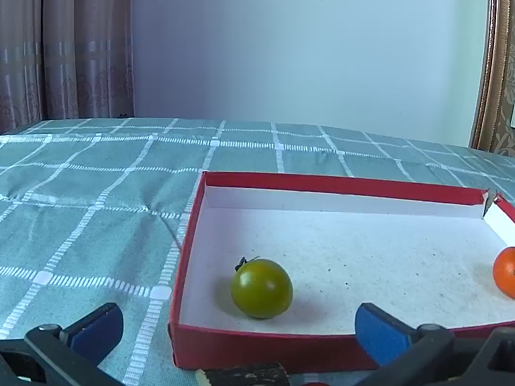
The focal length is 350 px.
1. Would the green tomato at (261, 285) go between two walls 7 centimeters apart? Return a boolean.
true
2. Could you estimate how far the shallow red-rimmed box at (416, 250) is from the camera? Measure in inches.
about 10.8 inches
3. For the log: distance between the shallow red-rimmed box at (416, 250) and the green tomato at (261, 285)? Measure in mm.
about 164 millimeters
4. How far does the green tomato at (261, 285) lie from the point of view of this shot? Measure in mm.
about 189 millimeters
